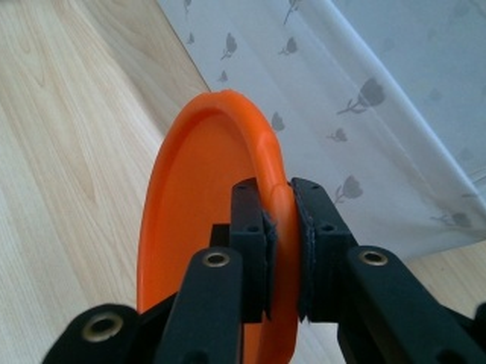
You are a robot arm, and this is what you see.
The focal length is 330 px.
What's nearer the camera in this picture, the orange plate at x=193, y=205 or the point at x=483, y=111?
the orange plate at x=193, y=205
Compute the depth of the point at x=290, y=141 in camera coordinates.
0.309m
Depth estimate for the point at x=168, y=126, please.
0.374m
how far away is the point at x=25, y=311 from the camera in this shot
0.268m
